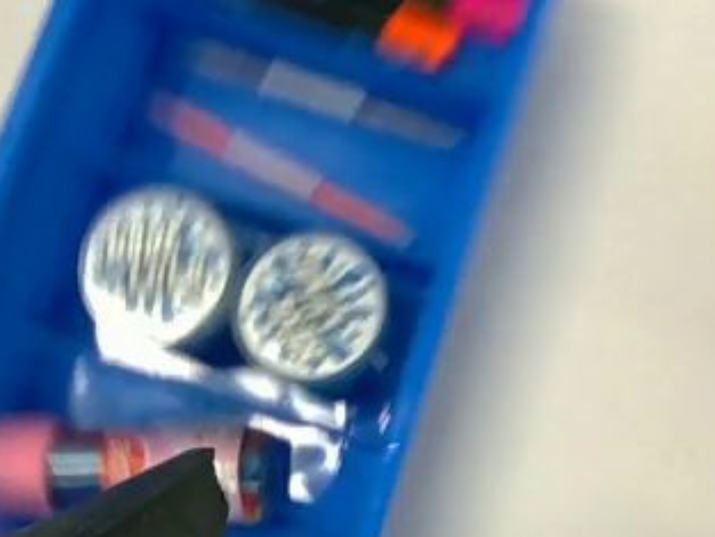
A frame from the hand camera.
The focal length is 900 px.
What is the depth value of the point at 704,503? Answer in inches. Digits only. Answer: 16.7
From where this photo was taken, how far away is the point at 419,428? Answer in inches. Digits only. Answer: 17.6
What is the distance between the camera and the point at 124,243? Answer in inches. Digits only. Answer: 15.9
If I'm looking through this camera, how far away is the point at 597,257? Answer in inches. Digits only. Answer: 18.1
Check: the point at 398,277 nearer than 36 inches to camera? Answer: Yes
